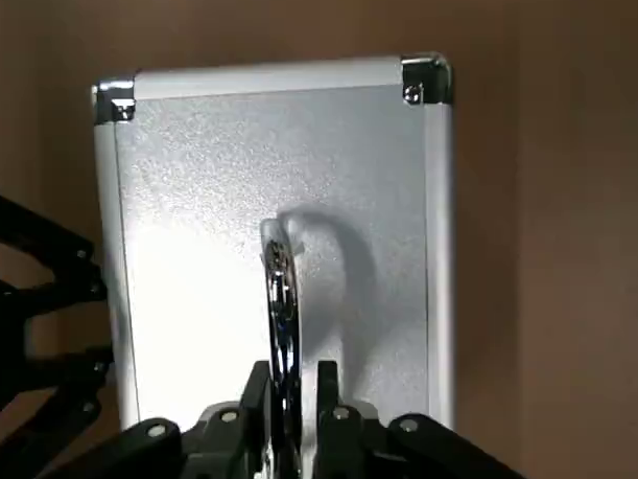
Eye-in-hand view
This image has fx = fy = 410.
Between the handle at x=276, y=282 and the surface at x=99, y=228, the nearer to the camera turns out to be the handle at x=276, y=282.
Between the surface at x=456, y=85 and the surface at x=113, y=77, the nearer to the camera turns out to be the surface at x=113, y=77.
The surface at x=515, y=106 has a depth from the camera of 30.7 cm.
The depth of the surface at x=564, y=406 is 32.7 cm.
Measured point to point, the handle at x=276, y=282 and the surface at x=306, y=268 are 3.6 cm apart.
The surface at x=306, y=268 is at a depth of 17.8 cm.
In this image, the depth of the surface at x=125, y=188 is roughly 17.7 cm.
